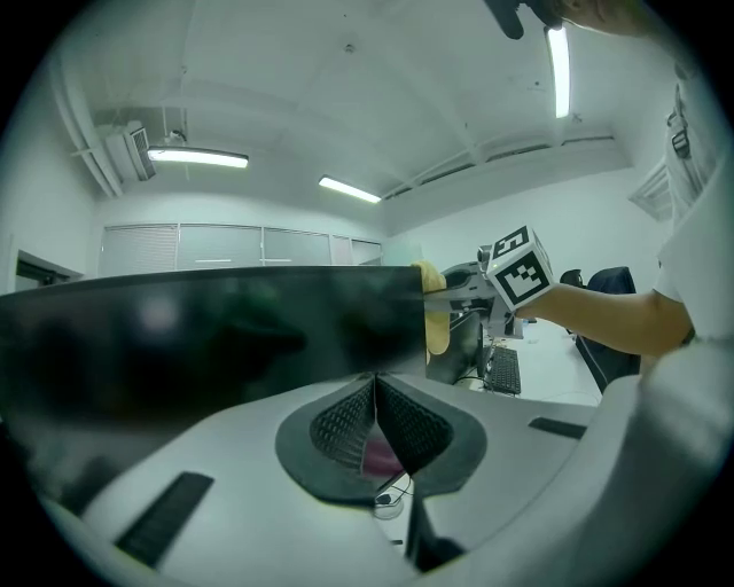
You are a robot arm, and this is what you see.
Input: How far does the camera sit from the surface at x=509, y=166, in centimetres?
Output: 222.3 cm
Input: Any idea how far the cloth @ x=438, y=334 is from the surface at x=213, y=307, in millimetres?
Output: 319 mm
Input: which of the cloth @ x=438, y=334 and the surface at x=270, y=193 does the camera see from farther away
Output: the surface at x=270, y=193
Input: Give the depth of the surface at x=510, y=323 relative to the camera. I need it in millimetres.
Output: 227 mm
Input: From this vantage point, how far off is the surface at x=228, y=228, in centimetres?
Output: 194.5 cm
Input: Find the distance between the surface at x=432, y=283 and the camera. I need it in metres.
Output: 0.266 m
